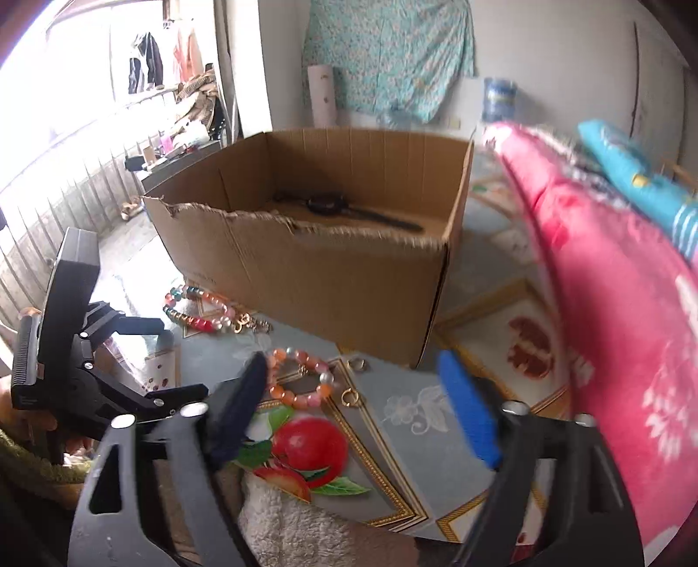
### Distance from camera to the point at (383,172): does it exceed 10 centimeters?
Yep

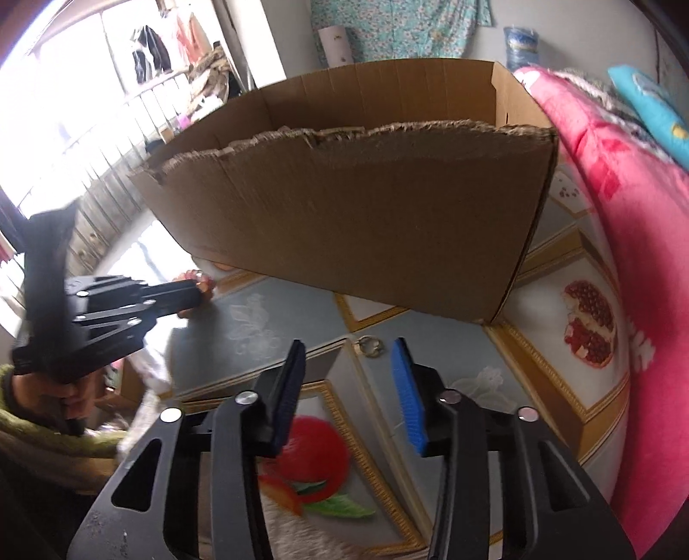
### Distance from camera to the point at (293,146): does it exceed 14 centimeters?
Nope

